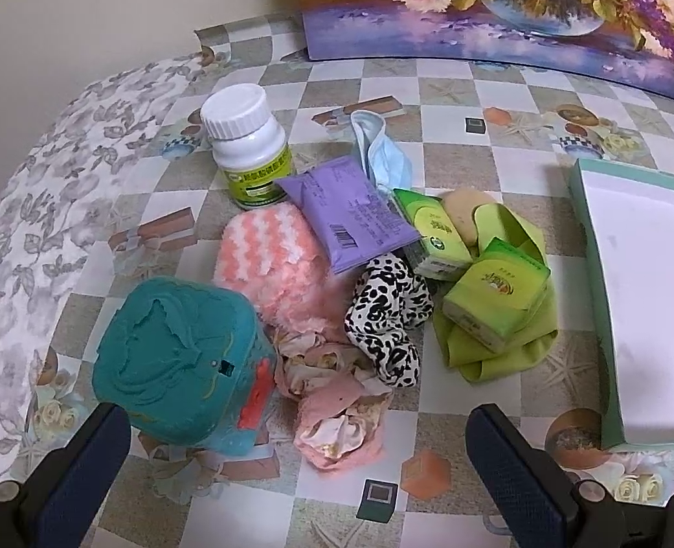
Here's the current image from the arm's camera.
Of the flat purple packet at [349, 217] and the hard teal box at [177, 357], the one in front from the camera's view is the hard teal box.
The crumpled pink floral cloth at [338, 418] and the rigid white pill bottle at [246, 143] differ in depth, and the closer of them is the crumpled pink floral cloth.
In this photo, of the lime green cloth at [491, 359] and the checked oilcloth table at [426, 547], the more distant one is the lime green cloth.
